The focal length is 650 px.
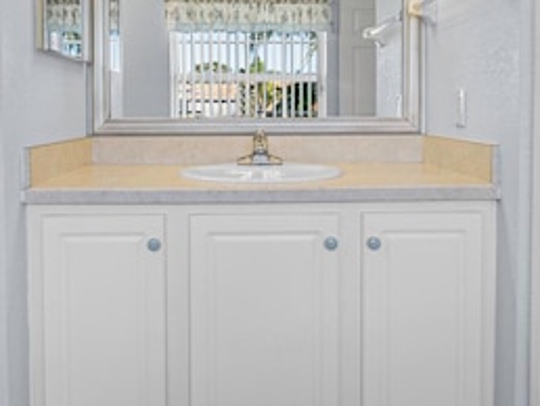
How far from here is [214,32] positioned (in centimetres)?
216

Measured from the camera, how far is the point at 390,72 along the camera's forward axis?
7.18 feet

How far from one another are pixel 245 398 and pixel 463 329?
577 millimetres

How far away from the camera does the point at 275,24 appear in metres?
2.17

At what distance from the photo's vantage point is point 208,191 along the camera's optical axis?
1612 mm

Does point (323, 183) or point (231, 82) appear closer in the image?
point (323, 183)

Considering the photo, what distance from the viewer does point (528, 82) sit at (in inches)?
57.5

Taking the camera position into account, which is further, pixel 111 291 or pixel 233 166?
pixel 233 166

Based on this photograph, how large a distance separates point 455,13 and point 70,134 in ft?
4.02

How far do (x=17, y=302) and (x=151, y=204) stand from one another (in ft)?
1.30

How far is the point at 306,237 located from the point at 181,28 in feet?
3.07

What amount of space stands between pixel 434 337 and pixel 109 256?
2.77ft

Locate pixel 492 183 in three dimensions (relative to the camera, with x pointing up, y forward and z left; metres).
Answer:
(0.06, 1.66, -0.56)

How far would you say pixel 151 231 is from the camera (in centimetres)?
162

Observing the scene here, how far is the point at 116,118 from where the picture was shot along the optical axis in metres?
2.17

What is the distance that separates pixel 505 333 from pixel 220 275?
717 millimetres

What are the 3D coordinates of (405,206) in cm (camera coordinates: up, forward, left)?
(0, 165, -34)

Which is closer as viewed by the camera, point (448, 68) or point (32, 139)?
point (32, 139)

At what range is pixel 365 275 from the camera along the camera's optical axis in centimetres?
167

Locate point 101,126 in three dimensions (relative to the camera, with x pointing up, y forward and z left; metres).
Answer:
(0.26, 2.15, 0.57)

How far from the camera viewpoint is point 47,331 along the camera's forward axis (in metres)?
1.65
